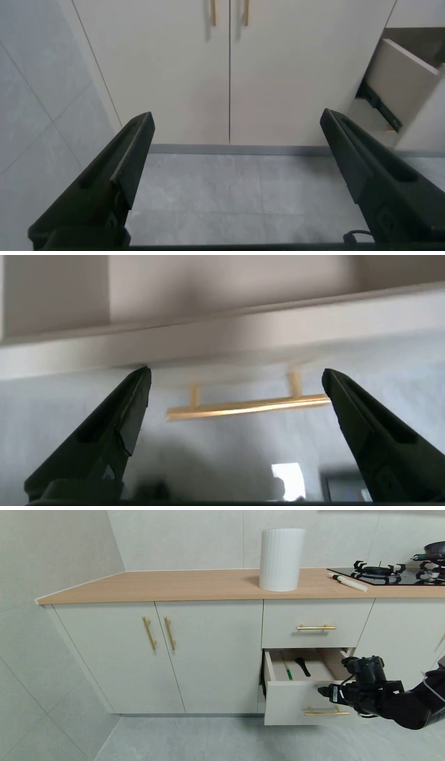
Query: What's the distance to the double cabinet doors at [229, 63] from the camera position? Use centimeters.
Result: 68.9 centimeters.
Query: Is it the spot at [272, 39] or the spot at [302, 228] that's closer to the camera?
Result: The spot at [272, 39].
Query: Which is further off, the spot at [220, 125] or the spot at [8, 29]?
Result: The spot at [220, 125].
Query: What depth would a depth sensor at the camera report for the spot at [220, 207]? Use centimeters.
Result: 84.3 centimeters.
